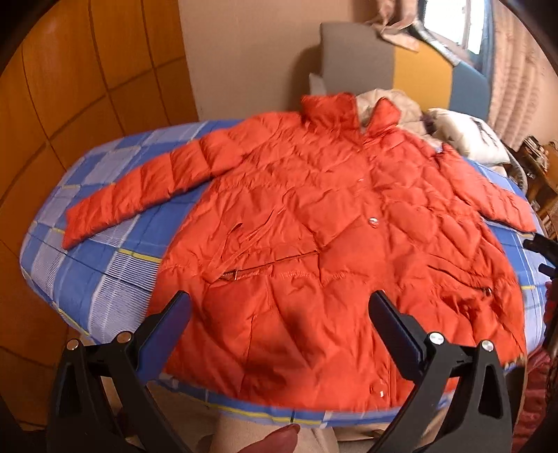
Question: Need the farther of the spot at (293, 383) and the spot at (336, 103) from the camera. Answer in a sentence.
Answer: In this photo, of the spot at (293, 383) and the spot at (336, 103), the more distant one is the spot at (336, 103).

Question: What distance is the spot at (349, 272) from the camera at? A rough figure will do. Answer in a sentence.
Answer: The scene depth at the spot at (349, 272) is 22 cm.

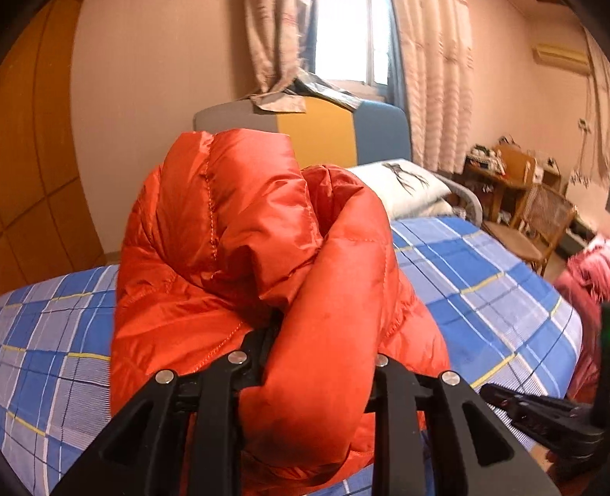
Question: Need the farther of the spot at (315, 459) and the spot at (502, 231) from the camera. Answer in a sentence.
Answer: In this photo, of the spot at (315, 459) and the spot at (502, 231), the more distant one is the spot at (502, 231).

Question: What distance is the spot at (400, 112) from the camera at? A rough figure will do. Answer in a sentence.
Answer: The scene depth at the spot at (400, 112) is 116 cm.

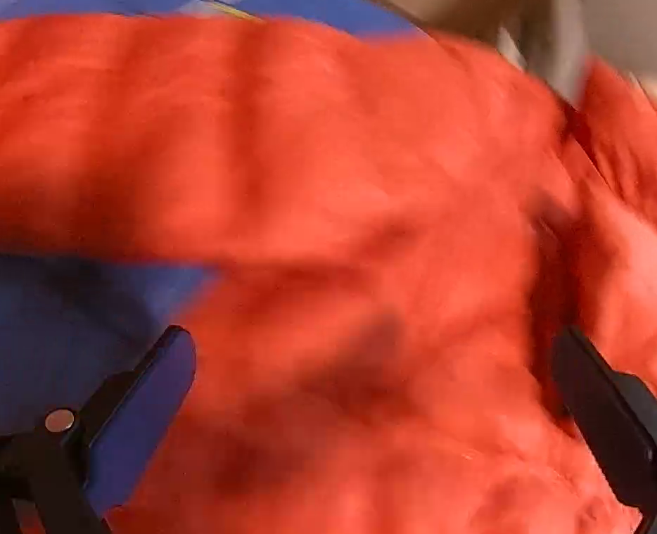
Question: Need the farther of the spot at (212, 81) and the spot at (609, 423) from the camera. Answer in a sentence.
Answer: In this photo, of the spot at (212, 81) and the spot at (609, 423), the more distant one is the spot at (212, 81).

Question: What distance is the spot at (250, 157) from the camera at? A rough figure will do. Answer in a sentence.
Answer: The scene depth at the spot at (250, 157) is 17 cm.

